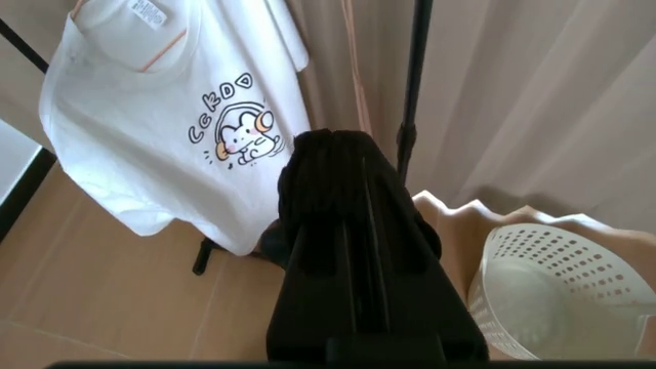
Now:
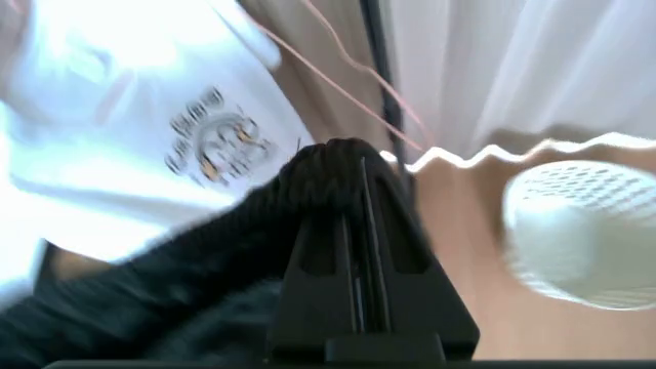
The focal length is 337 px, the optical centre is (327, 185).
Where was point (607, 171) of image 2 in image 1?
[575, 243]
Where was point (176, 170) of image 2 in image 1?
[194, 142]
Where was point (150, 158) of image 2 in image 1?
[172, 119]
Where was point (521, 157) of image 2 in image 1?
[501, 217]
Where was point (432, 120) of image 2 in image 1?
[428, 162]
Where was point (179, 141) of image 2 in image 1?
[204, 116]
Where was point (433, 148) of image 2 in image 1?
[423, 191]
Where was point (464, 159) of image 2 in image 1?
[449, 208]
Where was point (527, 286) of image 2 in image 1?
[486, 339]
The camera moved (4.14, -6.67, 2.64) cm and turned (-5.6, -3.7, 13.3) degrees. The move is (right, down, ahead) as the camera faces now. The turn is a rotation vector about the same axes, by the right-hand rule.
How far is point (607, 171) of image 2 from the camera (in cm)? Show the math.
In image 1: (575, 243)
Lens distortion: small
Corrected for the turn = (575, 243) rotated by (5.6, 3.7, -13.3) degrees = (612, 148)
Disparity in y = 148 - 171 = -23 px
Pixels from centre = 148 - 185 = -37 px
Depth = (focal length * move down - pixels from centre * move ahead) / disparity = (337 * (-6.67) - (-37) * 2.64) / (-23) = (-2247.79 - (-97.68)) / (-23) = -2150.11 / (-23) = 93.5 cm
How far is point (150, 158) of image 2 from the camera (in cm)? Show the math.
In image 1: (172, 119)
Lens distortion: small
Corrected for the turn = (172, 119) rotated by (5.6, 3.7, -13.3) degrees = (180, 122)
Disparity in y = 122 - 158 = -36 px
Pixels from centre = 122 - 185 = -63 px
Depth = (focal length * move down - pixels from centre * move ahead) / disparity = (337 * (-6.67) - (-63) * 2.64) / (-36) = (-2247.79 - (-166.32)) / (-36) = -2081.47 / (-36) = 57.8 cm
